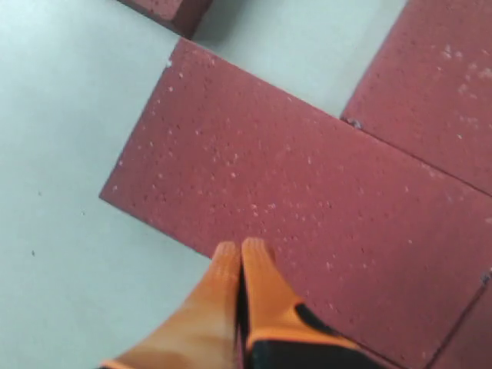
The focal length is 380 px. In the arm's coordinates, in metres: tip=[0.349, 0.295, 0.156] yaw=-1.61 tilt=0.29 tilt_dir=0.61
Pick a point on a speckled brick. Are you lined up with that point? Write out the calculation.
Speckled brick: pixel (307, 200)
Where the gripper would land: (274, 195)
Error right in the image ≈ 0.021 m
Error up in the image ≈ -0.002 m
Image right, in the arm's axes = (cos(yaw), sin(yaw)) = (cos(-1.61), sin(-1.61)) = (-0.039, -0.999)
Image up, in the arm's axes = (-sin(yaw), cos(yaw)) = (0.999, -0.039)
Move = error right × image right + error up × image up = 0.021 × (-0.039, -0.999) + (-0.002) × (0.999, -0.039) = (-0.003, -0.021) m
Goal = tip + move = (0.349, 0.295) + (-0.003, -0.021) = (0.346, 0.274) m
Distance to move = √((-0.003)² + (-0.021)²) = 0.021 m
Lined up (within 0.02 m)? 0.021 ≥ 0.02, so no
